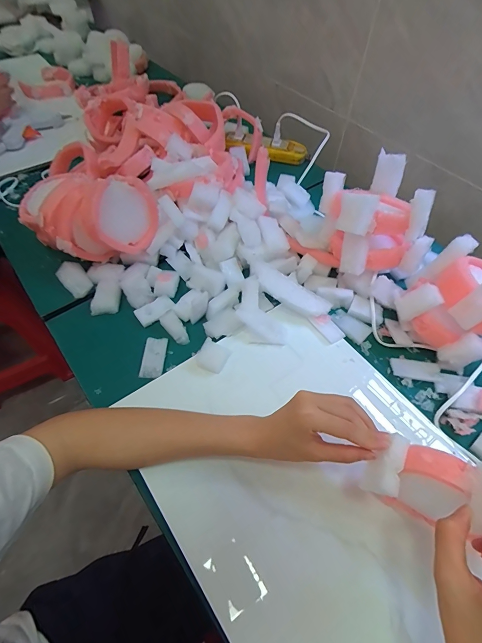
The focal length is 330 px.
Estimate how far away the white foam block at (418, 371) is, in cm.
43.2
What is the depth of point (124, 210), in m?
0.455
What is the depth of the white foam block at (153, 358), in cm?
43.8
